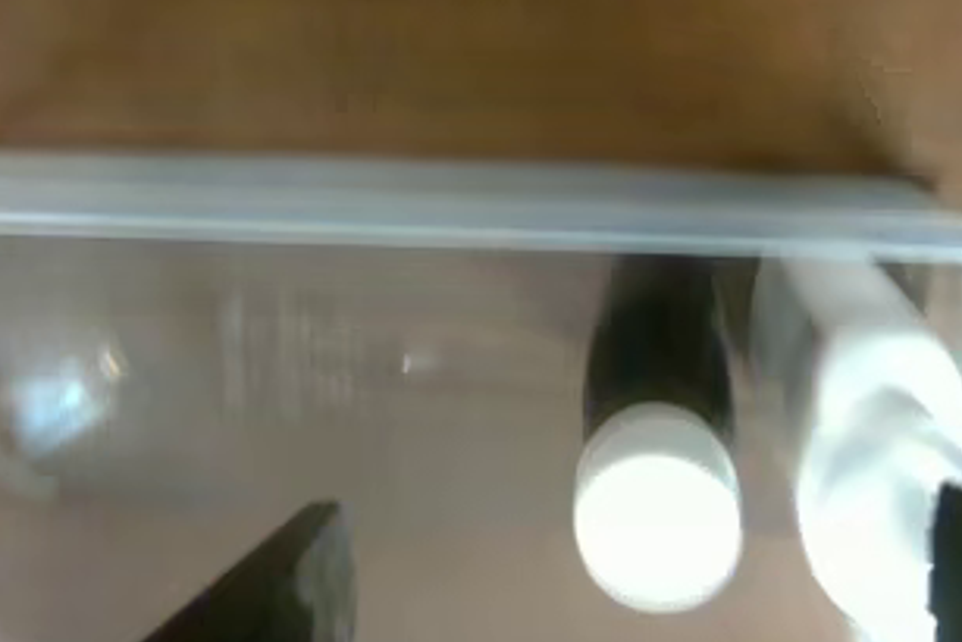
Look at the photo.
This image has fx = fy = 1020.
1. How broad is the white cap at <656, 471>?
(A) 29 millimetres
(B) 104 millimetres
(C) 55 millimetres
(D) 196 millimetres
(A)
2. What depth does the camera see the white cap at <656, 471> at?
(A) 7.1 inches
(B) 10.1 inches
(A)
